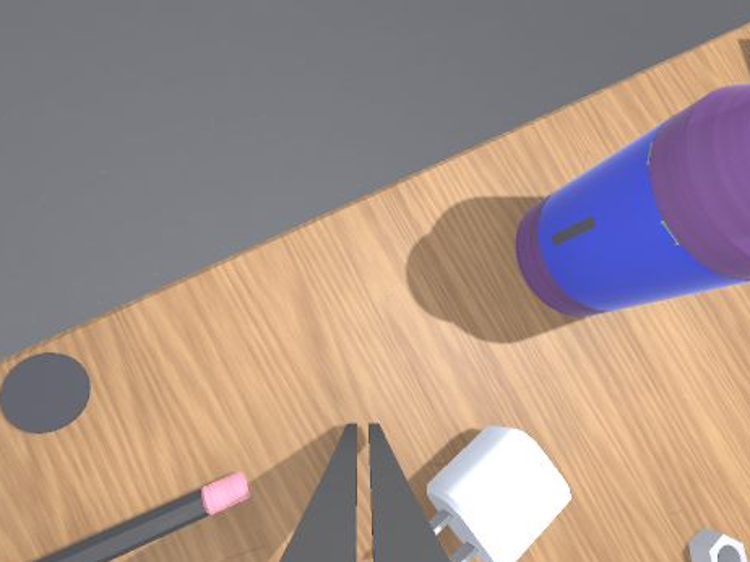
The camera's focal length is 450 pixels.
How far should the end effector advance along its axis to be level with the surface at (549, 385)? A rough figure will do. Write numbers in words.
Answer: Three centimetres
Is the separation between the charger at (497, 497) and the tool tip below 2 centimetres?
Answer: No
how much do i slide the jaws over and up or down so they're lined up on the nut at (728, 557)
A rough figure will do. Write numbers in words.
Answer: Right by fourteen centimetres; down by six centimetres
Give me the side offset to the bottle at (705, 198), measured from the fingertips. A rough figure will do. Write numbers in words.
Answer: Right by eight centimetres
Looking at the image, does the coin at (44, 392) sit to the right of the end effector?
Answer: No
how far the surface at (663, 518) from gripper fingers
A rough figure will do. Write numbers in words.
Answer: Thirteen centimetres
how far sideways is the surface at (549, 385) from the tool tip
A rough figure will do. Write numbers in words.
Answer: Right by seven centimetres
